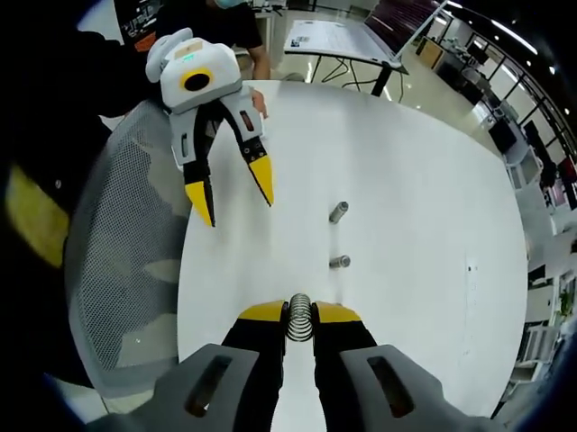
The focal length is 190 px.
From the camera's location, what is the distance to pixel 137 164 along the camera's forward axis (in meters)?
0.20

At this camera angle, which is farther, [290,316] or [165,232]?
[165,232]

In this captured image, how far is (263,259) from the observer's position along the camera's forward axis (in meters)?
0.28

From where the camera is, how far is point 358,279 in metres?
0.28

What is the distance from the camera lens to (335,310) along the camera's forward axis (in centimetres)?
9.5

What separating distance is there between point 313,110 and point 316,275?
1.170ft

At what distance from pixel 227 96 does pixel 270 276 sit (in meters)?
0.24

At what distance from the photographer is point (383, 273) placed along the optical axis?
281 millimetres

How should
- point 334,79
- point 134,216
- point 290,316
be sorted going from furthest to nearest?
point 334,79
point 134,216
point 290,316

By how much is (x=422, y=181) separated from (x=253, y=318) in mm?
424

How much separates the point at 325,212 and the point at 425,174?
27.3 centimetres

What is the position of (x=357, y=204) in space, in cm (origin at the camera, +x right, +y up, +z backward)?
(10.7, 2.6, -31.7)

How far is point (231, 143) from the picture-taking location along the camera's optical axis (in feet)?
1.12

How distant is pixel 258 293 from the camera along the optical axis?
0.850 ft

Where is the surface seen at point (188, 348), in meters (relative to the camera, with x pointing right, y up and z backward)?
(-0.169, -0.205, -0.217)

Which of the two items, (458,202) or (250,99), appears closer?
(250,99)

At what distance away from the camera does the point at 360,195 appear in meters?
0.32
